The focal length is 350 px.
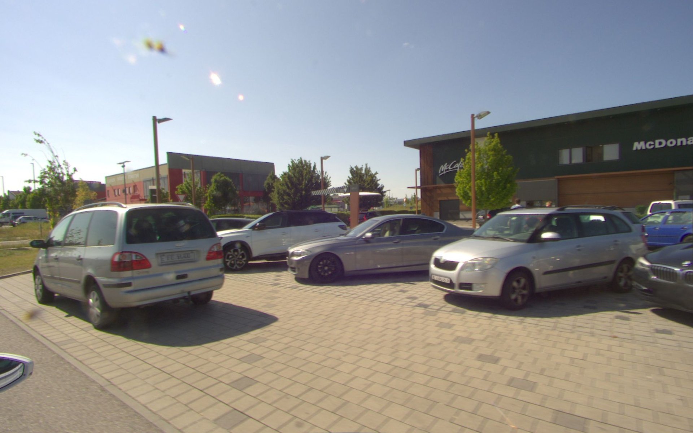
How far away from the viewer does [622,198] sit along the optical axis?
3114cm

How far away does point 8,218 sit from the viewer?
55598 mm

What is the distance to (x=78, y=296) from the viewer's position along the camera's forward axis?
18.2 feet

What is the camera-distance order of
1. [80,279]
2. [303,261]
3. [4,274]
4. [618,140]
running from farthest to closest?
[618,140] > [4,274] > [303,261] > [80,279]

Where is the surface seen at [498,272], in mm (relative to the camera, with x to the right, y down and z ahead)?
(2212, 702, 5181)

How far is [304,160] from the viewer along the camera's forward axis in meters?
32.3

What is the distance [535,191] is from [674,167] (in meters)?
10.2

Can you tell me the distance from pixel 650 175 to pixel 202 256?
123 feet

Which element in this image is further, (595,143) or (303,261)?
(595,143)

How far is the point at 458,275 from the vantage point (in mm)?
5382

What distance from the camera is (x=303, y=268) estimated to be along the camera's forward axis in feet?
25.4

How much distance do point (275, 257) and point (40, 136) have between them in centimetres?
1718

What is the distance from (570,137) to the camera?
109ft

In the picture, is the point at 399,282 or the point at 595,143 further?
the point at 595,143

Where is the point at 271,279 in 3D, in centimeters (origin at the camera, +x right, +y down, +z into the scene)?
(-182, 130, 853)

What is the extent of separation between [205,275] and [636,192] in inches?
1461

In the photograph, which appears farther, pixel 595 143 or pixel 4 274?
pixel 595 143

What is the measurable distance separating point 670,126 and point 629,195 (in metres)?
5.91

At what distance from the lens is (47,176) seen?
19.1 metres

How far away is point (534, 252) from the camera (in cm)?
539

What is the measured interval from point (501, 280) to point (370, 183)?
117 ft

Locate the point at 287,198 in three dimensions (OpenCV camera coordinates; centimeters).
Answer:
(-544, -215, 3219)

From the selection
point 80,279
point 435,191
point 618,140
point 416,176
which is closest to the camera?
point 80,279
